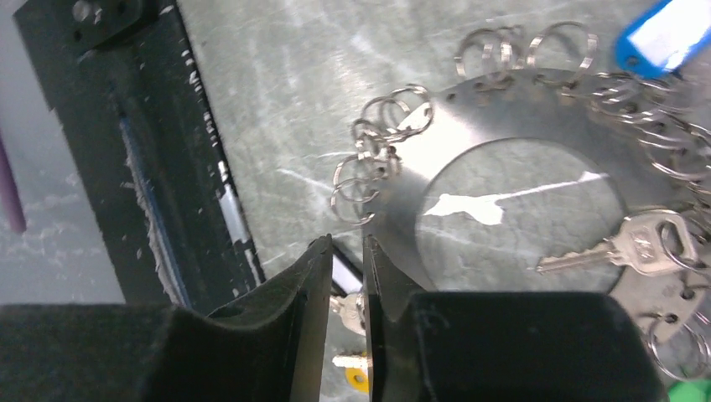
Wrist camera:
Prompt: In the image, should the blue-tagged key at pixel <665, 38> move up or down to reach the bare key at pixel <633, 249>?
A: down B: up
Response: A

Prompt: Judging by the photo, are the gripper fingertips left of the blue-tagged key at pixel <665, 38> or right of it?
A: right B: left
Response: B

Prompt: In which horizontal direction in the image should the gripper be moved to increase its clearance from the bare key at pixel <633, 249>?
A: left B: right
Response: A

